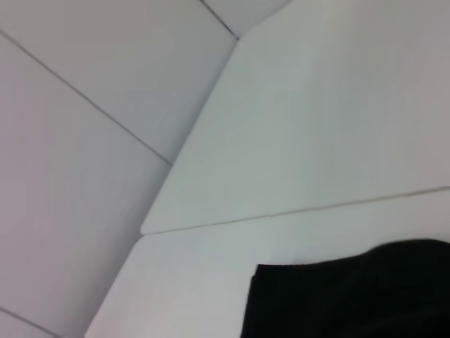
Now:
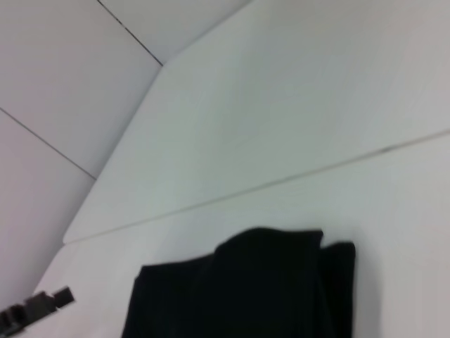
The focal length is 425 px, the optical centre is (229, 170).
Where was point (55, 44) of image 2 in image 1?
[128, 16]
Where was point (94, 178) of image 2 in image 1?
[169, 163]
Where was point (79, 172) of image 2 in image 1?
[153, 157]
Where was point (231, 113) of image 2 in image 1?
[342, 93]
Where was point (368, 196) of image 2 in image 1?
out of view
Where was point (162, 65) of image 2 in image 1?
[237, 39]
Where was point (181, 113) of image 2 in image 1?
[269, 93]
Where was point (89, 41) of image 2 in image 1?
[163, 13]
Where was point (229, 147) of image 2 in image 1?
[347, 136]
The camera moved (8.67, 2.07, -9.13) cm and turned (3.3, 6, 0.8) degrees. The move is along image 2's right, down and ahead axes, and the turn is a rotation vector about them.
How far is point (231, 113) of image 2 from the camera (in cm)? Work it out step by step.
Same point in image 1: (342, 93)
Lens distortion: small
Corrected for the turn = (342, 93) rotated by (-3.3, -6, -0.8) degrees = (294, 118)
Disparity in x = 294 - 231 = 63 px
Pixels from centre = 294 - 229 = 65 px
Depth = (focal length * move right - pixels from centre * move ahead) / disparity = (425 * 8.67 - 65 * (-9.13)) / 63 = (3684.75 - (-593.45)) / 63 = 4278.2 / 63 = 67.9 cm
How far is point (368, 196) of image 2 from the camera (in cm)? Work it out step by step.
Same point in image 1: out of view, so can't triangulate
Estimated depth ≈ 38.1 cm
